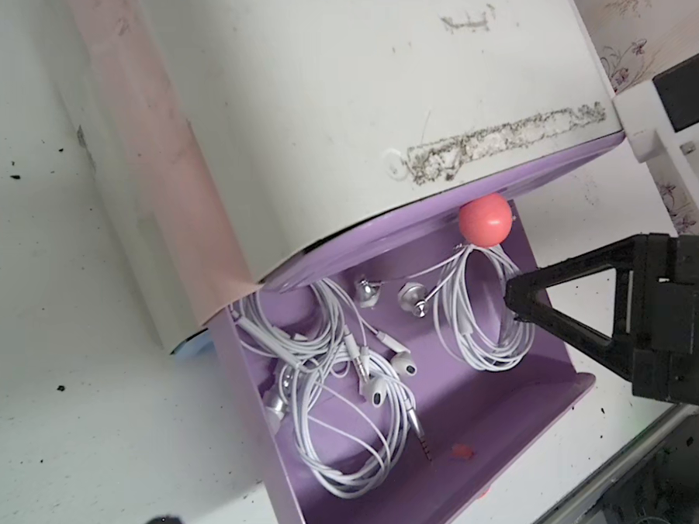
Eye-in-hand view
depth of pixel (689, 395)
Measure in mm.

About 200 millimeters.

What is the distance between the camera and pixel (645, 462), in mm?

About 474 millimeters.

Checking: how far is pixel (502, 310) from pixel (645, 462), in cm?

About 27.8 centimeters.

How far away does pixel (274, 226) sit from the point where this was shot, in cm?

About 16.0 centimeters.

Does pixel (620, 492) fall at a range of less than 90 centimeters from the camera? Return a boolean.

True

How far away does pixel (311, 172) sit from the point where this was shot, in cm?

About 14.9 centimeters.

